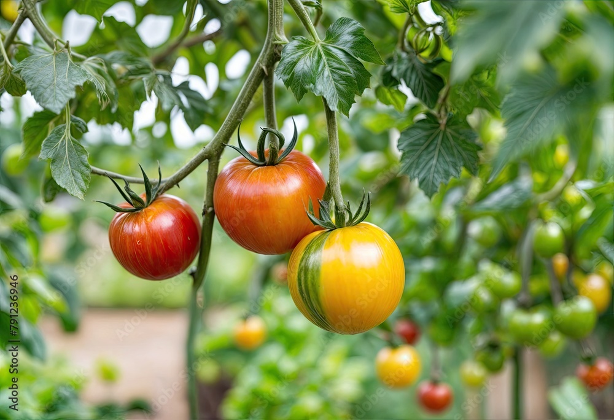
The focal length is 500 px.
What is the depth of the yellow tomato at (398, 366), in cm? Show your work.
Edge pixels: (375, 366), (421, 366)
Physical size ≈ 7.6 cm
Size in pixels = 421 - 375 = 46 px
Distance from the camera = focal length · physical size / size in pixels = 500 · 7.6 / 46 = 82.6 cm
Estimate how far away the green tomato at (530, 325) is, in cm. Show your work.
Edge pixels: (507, 327), (553, 327)
Physical size ≈ 6.4 cm
Size in pixels = 553 - 507 = 46 px
Distance from the camera = focal length · physical size / size in pixels = 500 · 6.4 / 46 = 69.6 cm
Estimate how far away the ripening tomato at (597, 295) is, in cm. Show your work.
Edge pixels: (582, 279), (608, 306)
Physical size ≈ 5.8 cm
Size in pixels = √((608 - 582)² + (306 - 279)²) = 37 px
Distance from the camera = focal length · physical size / size in pixels = 500 · 5.8 / 37 = 78.4 cm
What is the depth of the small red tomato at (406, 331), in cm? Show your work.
Edge pixels: (397, 320), (417, 340)
Physical size ≈ 5.5 cm
Size in pixels = √((417 - 397)² + (340 - 320)²) = 28 px
Distance from the camera = focal length · physical size / size in pixels = 500 · 5.5 / 28 = 98.2 cm
